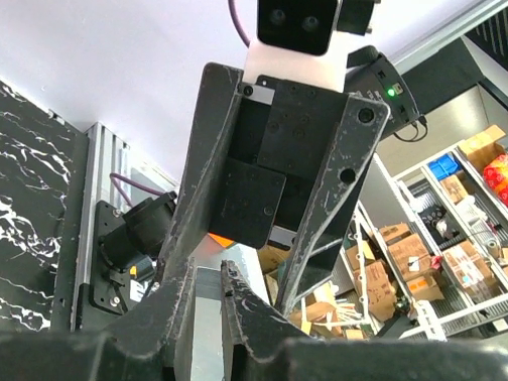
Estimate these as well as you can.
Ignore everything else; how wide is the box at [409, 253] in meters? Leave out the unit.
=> 0.32
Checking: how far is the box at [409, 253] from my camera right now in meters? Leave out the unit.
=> 3.91
